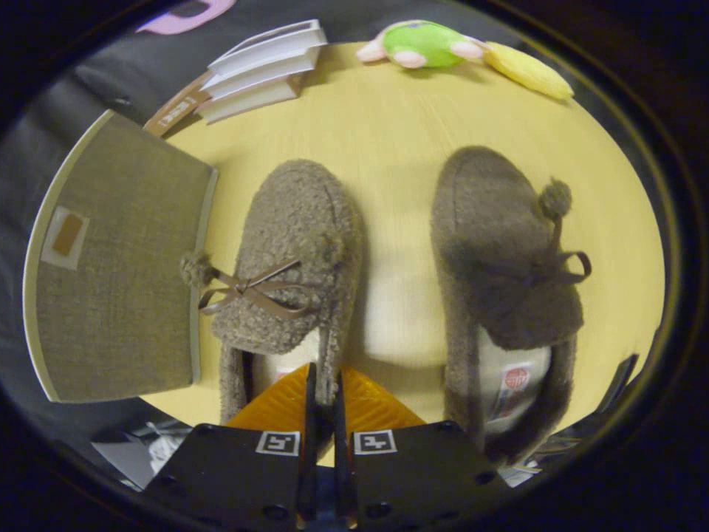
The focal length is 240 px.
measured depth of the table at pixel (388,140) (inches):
7.9
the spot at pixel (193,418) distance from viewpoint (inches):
6.3
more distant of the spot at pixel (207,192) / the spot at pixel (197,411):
spot at pixel (207,192)
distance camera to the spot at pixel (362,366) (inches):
6.3
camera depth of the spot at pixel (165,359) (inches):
5.9
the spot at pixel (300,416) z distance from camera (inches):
3.1
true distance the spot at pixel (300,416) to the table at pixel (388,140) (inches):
9.7
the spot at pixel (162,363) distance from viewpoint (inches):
5.7
